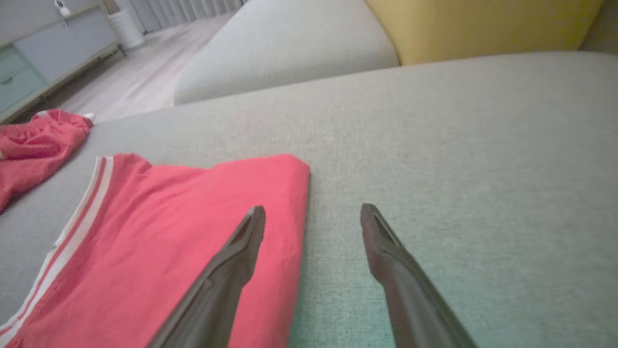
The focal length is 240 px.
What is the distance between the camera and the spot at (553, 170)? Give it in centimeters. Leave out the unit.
17.3
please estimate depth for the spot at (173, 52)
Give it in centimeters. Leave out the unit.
218.7
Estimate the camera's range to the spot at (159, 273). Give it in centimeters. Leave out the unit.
15.3
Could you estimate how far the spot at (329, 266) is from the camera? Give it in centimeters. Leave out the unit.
15.9
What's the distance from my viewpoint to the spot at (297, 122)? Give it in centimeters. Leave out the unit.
27.2
